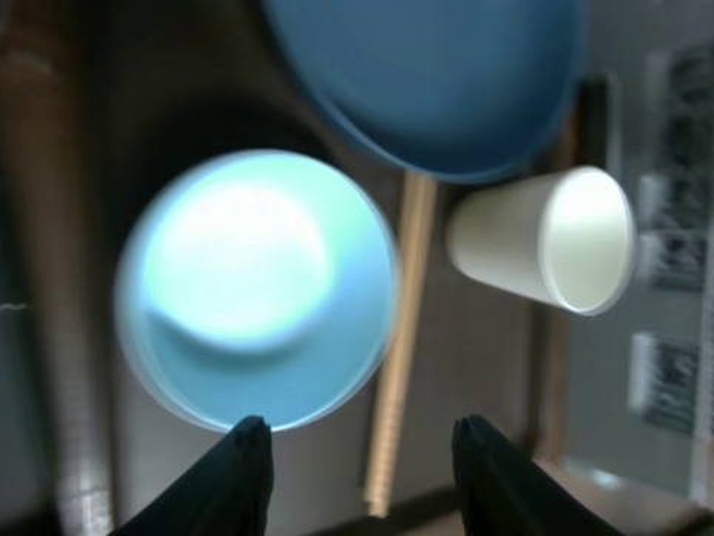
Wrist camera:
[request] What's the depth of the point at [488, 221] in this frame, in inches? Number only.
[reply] 10.7
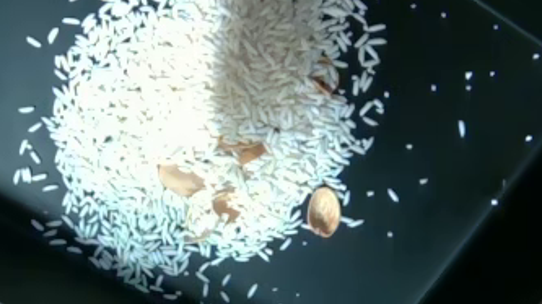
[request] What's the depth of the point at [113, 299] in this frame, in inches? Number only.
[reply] 8.2
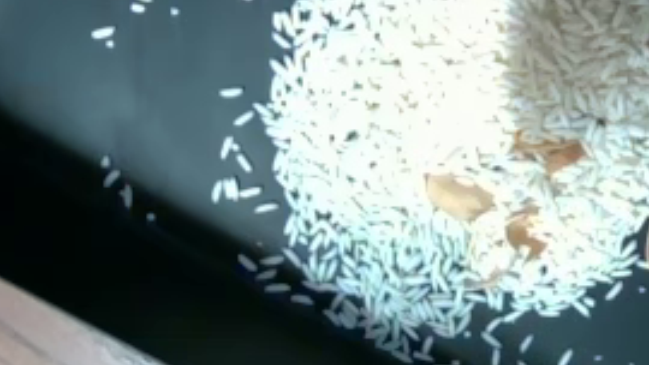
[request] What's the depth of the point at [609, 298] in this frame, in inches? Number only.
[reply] 8.1
